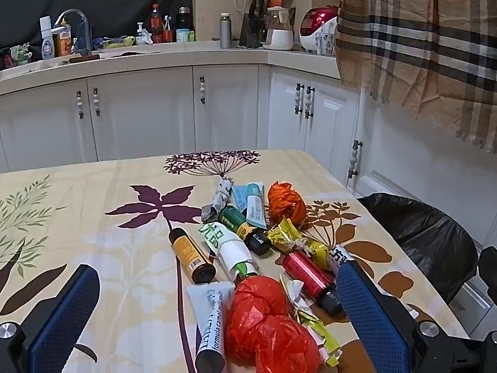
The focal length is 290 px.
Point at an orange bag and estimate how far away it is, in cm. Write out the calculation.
Pixel: (285, 204)
Opposite edges: (268, 203), (304, 203)
Apparent size = 304 - 268 = 36 px
True size ≈ 4.2 cm
Distance from the camera = focal length × true size / apparent size = 290 × 4.2 / 36 = 33.8 cm
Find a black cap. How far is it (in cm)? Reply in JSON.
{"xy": [328, 302], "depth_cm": 21.9}
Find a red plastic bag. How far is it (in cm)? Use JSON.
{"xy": [288, 358], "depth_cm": 16.0}
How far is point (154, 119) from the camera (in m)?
1.20
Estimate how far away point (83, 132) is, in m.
1.12
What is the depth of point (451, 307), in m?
0.48
